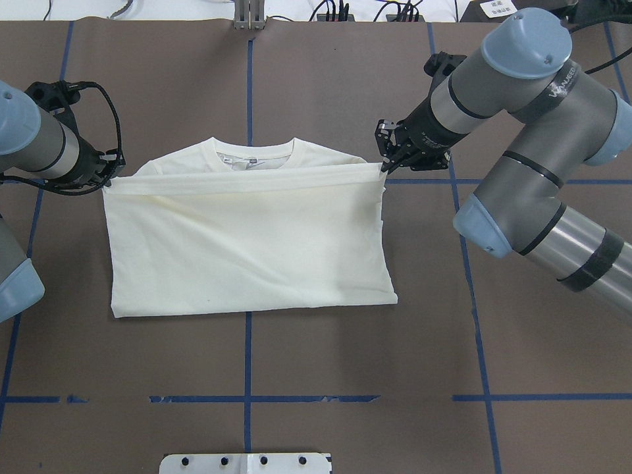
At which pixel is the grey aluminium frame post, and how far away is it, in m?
(249, 14), 0.989 m
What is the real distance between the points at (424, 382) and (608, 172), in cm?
57.2
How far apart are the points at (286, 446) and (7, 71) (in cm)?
93.5
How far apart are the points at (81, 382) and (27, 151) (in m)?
0.430
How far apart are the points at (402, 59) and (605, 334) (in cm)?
66.2
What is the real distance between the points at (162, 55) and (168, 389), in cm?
69.6
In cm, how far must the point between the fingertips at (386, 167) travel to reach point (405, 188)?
13.3
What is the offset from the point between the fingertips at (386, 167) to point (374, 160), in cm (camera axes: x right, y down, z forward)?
1.3, -3.5, 13.5
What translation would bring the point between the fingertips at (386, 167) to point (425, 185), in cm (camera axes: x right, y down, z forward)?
10.8, 1.9, 11.4
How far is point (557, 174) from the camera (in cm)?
51.3
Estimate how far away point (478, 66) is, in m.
0.514
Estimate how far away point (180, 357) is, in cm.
78.2
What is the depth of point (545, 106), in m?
0.499
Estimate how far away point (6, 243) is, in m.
0.508
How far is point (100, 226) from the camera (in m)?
0.857
